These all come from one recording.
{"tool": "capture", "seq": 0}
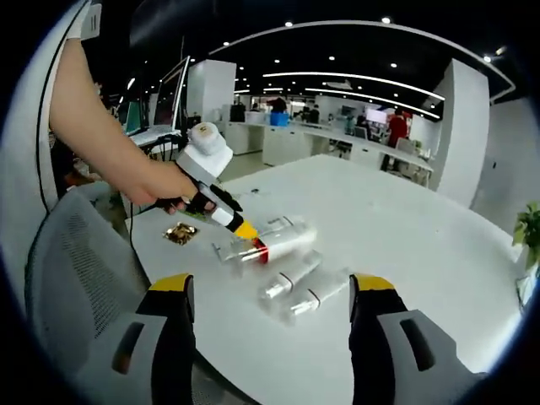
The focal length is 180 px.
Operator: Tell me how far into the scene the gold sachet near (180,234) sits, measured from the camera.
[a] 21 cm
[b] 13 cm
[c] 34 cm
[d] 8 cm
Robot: c
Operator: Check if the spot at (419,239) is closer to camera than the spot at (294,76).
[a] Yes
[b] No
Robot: a
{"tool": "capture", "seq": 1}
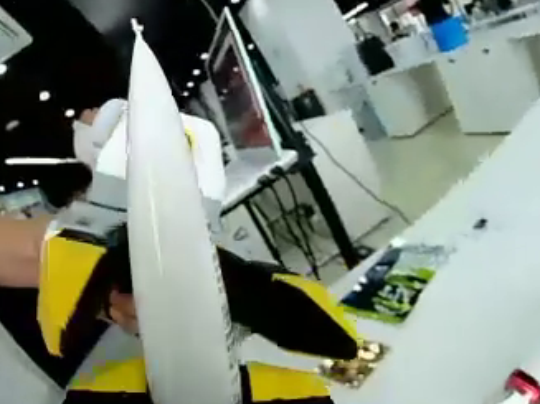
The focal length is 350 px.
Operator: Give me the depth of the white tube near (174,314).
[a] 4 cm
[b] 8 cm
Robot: b
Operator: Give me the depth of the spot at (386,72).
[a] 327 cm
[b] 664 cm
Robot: a
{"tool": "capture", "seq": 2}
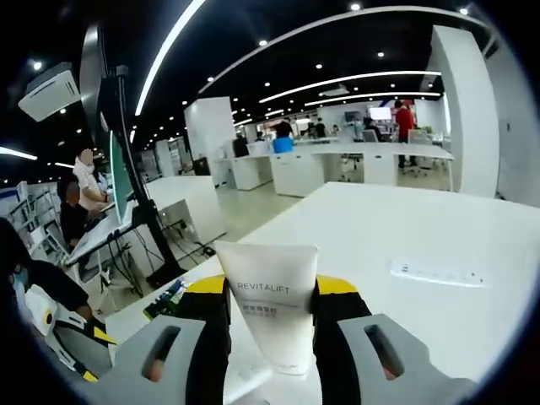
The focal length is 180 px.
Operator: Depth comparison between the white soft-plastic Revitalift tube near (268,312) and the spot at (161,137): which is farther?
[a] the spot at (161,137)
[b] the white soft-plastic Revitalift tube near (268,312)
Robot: a
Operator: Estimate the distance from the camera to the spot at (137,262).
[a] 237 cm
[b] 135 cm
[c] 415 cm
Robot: b
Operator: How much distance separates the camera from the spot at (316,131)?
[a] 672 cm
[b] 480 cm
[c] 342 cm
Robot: b
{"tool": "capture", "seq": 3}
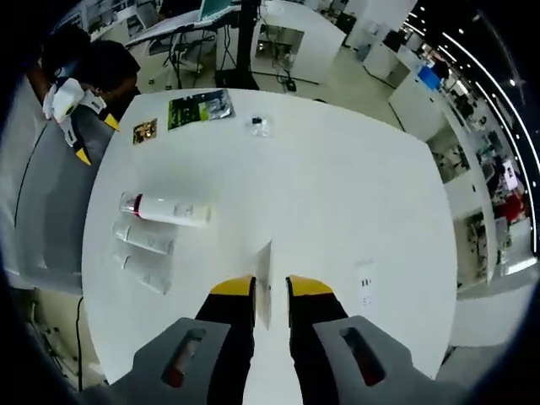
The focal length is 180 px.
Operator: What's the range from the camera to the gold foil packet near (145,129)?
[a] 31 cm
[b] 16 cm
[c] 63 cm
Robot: a
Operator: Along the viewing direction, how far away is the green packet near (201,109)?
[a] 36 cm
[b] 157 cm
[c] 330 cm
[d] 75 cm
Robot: a
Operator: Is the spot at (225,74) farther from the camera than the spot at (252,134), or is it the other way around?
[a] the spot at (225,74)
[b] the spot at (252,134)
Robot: a
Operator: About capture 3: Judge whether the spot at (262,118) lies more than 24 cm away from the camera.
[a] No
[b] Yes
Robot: b
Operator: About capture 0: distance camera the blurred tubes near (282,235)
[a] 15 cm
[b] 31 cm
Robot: b
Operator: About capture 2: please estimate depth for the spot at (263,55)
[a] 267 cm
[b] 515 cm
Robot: a
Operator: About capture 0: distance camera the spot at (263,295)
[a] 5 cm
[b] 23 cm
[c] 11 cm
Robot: b
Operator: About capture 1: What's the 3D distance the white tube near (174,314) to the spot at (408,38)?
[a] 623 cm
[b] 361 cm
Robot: b
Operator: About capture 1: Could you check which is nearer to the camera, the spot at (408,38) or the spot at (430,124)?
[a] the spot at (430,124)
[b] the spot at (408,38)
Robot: b
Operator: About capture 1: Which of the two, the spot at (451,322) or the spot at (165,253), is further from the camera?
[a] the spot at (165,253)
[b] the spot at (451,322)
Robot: b
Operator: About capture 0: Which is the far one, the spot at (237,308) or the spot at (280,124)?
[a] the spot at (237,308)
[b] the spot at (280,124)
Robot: b
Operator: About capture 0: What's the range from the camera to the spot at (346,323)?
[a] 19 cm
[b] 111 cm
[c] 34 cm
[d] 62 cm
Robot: a
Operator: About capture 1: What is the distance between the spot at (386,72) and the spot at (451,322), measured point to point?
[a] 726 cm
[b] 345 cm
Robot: b
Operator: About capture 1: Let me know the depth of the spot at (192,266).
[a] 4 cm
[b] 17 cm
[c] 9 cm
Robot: c
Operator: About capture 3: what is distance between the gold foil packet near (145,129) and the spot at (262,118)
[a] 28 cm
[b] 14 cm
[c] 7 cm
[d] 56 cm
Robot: a
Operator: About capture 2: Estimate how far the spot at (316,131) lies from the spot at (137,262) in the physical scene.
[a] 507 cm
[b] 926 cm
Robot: a
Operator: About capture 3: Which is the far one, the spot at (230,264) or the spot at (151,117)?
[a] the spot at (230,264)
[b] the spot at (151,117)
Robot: b
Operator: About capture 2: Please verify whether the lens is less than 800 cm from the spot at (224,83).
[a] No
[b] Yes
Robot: b
